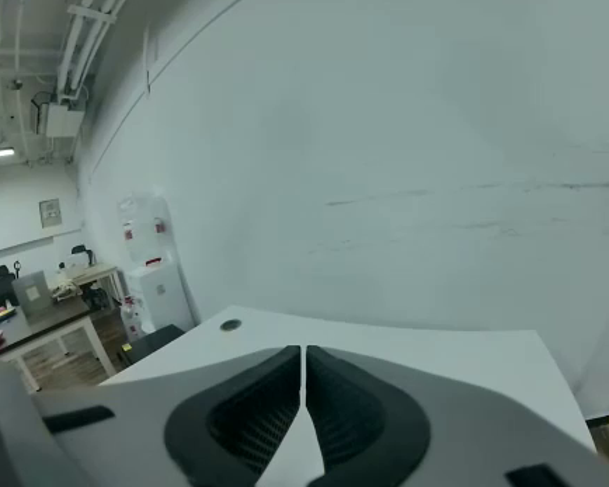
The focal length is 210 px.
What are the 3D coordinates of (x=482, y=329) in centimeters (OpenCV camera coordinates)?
(57.1, 27.7, 54.1)

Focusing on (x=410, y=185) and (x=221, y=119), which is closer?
(x=410, y=185)

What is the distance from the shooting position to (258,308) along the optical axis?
101.0cm

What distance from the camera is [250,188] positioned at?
0.861 metres

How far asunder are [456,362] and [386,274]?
1.189 ft

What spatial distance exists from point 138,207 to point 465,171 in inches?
63.56

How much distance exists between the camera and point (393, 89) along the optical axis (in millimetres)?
520

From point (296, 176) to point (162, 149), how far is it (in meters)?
1.047

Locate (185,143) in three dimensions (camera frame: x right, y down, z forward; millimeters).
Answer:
(-655, -550, 1015)

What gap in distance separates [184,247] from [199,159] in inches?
22.38

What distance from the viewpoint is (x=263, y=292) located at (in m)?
0.969

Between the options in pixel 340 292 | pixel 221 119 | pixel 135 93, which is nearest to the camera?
pixel 340 292

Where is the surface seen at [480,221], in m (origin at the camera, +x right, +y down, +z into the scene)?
(0.495, -0.062, 0.496)

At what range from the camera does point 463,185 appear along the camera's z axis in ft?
1.641

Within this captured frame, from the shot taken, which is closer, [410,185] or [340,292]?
[410,185]

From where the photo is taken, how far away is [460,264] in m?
0.546

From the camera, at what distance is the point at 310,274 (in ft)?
2.669

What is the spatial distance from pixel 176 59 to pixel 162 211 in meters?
0.985

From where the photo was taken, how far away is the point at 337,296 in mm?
778

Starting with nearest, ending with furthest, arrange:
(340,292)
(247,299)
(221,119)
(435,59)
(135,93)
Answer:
(435,59) → (340,292) → (221,119) → (247,299) → (135,93)

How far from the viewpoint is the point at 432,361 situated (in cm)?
35.4

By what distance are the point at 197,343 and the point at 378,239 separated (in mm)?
623
